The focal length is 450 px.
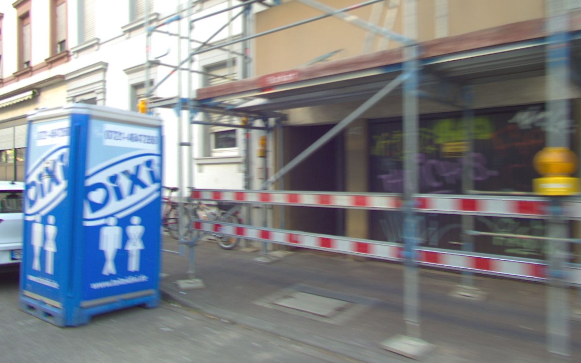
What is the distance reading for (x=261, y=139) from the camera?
26.0 ft

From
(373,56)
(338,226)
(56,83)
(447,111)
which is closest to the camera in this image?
(373,56)

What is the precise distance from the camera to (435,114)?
6.08 meters

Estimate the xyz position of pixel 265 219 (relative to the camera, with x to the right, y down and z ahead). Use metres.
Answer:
(-0.45, 0.64, 7.85)

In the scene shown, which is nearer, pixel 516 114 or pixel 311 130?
pixel 516 114

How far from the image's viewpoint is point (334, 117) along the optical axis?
6.98m

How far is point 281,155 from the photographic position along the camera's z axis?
23.5ft

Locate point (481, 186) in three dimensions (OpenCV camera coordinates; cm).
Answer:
(242, 6, 575)

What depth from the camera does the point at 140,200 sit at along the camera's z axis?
495 centimetres

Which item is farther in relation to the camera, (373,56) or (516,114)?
(516,114)

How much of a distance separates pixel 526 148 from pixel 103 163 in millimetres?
4830

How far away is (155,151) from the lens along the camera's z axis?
16.8 ft

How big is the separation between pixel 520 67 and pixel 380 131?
2.39m

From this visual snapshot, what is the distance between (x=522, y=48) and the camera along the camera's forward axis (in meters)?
3.64

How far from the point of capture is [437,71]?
406cm

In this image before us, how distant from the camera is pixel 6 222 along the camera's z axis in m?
5.74

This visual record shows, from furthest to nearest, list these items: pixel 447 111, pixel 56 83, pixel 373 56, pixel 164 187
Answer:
pixel 56 83, pixel 447 111, pixel 164 187, pixel 373 56

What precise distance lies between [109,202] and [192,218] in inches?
51.3

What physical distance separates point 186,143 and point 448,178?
348 centimetres

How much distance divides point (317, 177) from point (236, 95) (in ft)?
10.5

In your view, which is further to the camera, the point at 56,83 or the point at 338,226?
the point at 56,83

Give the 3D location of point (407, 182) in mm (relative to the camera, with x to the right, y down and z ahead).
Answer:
(1636, 13, 6338)

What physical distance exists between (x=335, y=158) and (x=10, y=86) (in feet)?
44.0
